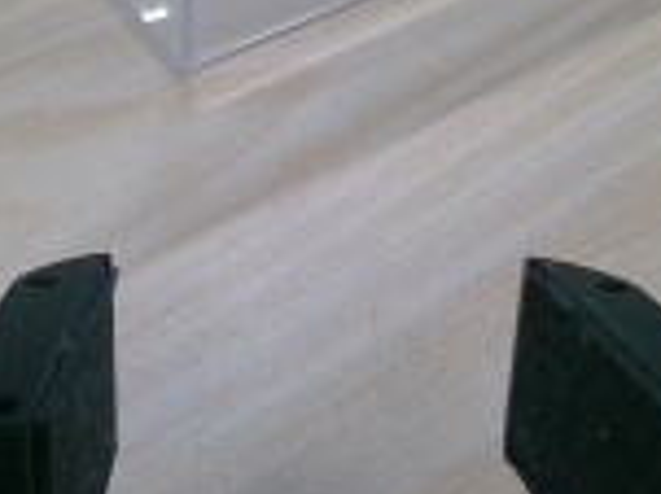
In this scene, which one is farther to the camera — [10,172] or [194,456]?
[10,172]

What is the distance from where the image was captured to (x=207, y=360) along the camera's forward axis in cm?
14.2

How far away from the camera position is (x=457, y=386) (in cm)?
14.5

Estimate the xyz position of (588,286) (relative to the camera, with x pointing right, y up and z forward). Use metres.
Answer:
(0.026, -0.004, 0.097)

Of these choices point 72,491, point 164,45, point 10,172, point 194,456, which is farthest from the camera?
point 164,45

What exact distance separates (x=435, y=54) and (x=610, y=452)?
0.12 meters

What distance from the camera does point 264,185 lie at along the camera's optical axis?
163 mm

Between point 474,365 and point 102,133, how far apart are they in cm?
7.4

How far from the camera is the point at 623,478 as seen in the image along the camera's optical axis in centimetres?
8.3

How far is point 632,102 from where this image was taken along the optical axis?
18.6 cm

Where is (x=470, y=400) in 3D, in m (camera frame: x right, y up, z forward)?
(0.021, -0.023, 0.144)

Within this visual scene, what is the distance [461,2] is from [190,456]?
111 millimetres

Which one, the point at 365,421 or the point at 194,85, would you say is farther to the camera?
the point at 194,85

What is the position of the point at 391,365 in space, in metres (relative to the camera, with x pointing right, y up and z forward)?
(0.009, -0.018, 0.145)

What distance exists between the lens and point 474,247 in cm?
16.1

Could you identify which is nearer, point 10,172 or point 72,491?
point 72,491

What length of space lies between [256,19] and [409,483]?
0.290 ft

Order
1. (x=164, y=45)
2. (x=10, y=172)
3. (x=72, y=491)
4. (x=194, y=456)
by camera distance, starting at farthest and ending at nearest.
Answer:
(x=164, y=45) > (x=10, y=172) > (x=194, y=456) > (x=72, y=491)

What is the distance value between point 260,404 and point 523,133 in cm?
7.4

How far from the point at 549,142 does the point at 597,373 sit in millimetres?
96

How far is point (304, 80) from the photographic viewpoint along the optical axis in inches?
7.03

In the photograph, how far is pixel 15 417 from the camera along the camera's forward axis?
0.07 meters

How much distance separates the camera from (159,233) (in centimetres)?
15.4
